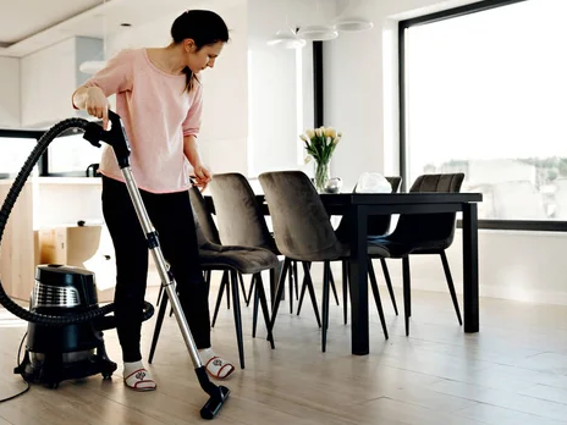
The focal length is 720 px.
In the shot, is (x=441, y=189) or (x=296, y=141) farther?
(x=296, y=141)

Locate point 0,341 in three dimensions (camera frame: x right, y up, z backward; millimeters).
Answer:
(-1408, -642, -3665)

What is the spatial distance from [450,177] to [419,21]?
220cm

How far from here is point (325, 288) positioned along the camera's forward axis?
3.25 meters

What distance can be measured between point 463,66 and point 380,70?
26.9 inches

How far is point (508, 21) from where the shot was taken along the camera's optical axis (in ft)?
16.9

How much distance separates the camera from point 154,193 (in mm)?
2544

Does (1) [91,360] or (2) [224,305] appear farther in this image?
(2) [224,305]

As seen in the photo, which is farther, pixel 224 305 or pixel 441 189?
pixel 224 305

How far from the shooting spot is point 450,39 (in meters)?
5.58

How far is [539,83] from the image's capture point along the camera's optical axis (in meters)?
4.93

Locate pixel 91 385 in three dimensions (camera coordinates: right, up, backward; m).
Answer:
(-0.71, -0.64, -2.71)

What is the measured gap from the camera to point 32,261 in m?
5.04

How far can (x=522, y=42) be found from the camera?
5.05 m

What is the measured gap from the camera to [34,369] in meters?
2.73

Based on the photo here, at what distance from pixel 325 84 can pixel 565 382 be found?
13.4 ft

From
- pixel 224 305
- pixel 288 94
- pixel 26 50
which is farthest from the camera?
pixel 26 50

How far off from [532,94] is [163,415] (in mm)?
3714

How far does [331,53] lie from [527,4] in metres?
1.75

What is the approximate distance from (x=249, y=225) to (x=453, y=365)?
123 cm

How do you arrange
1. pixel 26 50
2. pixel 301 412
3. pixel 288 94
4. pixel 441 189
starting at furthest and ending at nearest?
pixel 26 50 → pixel 288 94 → pixel 441 189 → pixel 301 412

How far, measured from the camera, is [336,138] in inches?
162

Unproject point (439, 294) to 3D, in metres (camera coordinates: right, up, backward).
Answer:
(1.10, -0.58, -5.09)
